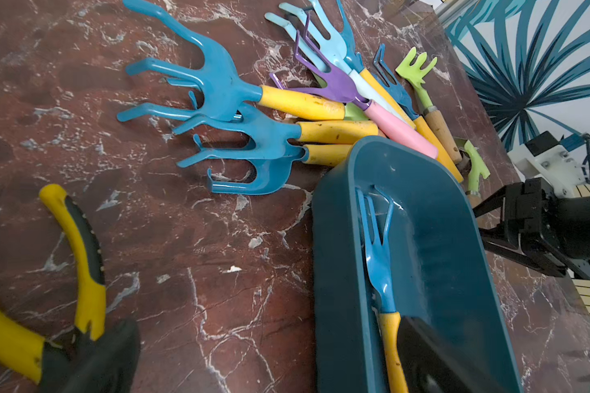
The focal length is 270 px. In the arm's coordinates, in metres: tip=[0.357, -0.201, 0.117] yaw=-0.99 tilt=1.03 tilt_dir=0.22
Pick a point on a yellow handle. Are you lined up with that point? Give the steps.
Yellow handle: pixel (307, 107)
Spot straight below the gripper: (186, 325)
Offset right in the image ≈ 0.090 m
Offset up in the image ≈ 0.180 m
Image right, in the arm's axes = (cos(yaw), sin(yaw)) = (cos(-0.99), sin(-0.99)) = (0.549, -0.836)
Image up, in the arm's axes = (-sin(yaw), cos(yaw)) = (0.836, 0.549)
Move = offset right · image right + offset up · image up = 0.090 · (0.549, -0.836) + 0.180 · (0.836, 0.549) = (0.200, 0.024) m
Goal = tip + move = (0.357, -0.201) + (0.200, 0.024) = (0.557, -0.177) m
Length of the move = √(0.200² + 0.024²) = 0.201 m
Lined up (within 0.02 m)? 0.201 ≥ 0.02, so no
